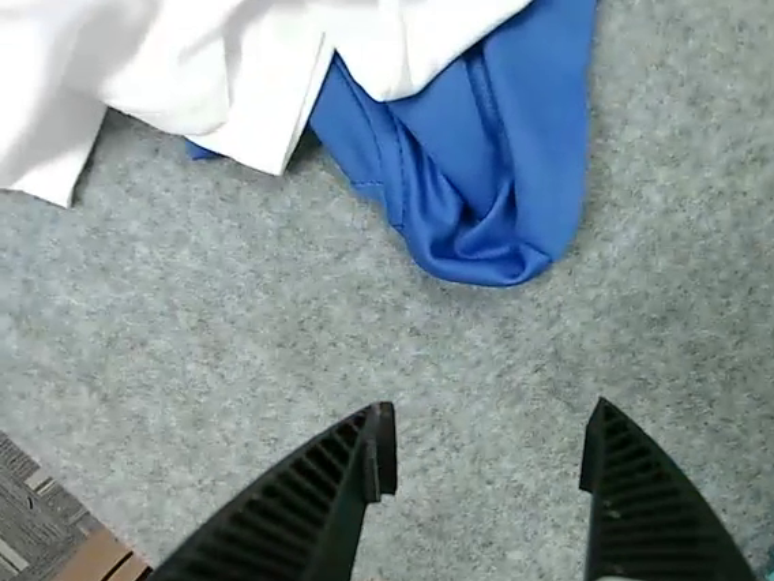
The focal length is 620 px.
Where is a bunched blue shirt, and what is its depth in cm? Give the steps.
Location: (477, 152)
Edges: (313, 130), (587, 146)
Size in the image = sqrt((587 - 313)^2 + (146 - 130)^2) = 274 px
Physical size ≈ 9.0 cm
Depth = focal length * physical size / size in the image = 620 * 9.0 / 274 = 20.4 cm
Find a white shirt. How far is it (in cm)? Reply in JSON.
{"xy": [179, 56], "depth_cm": 20.7}
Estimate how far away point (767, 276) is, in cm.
22.4
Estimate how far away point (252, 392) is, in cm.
24.2
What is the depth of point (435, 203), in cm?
21.0
